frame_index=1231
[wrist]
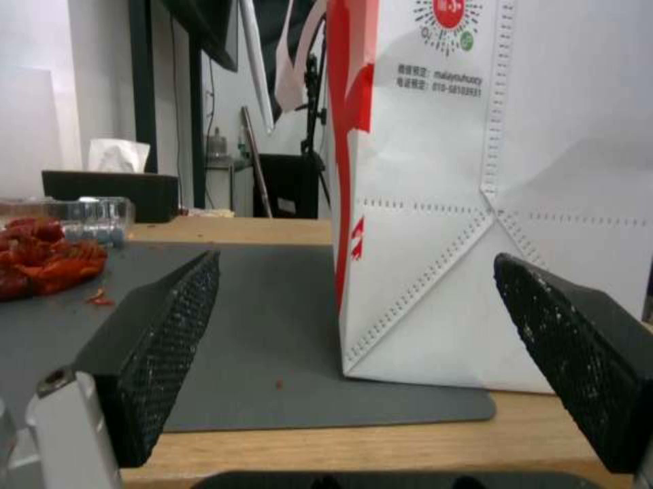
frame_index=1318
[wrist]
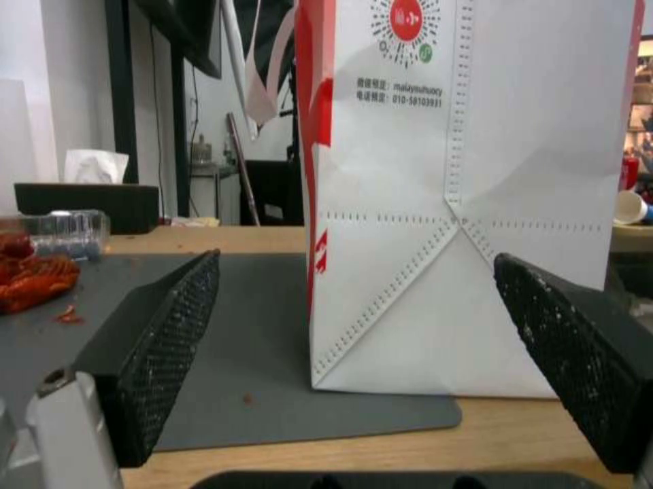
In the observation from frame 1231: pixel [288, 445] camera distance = 0.195 metres
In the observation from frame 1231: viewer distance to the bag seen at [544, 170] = 0.216 metres
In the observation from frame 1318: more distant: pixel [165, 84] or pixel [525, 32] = Pixel [165, 84]
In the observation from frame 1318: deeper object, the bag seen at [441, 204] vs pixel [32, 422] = The bag seen at [441, 204]
